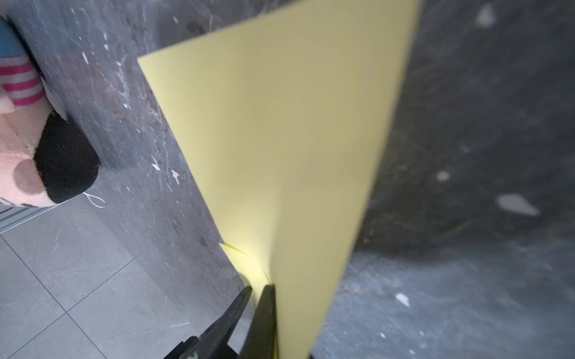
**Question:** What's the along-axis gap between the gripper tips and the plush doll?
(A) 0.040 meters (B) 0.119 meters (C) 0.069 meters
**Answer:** (B) 0.119 meters

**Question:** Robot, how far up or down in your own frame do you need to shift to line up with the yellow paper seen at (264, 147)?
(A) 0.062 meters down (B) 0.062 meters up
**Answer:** (B) 0.062 meters up

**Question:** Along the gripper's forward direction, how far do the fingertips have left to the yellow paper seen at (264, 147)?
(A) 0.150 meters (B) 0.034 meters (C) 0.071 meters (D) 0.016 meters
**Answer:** (D) 0.016 meters

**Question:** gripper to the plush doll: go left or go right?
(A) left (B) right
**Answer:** (A) left

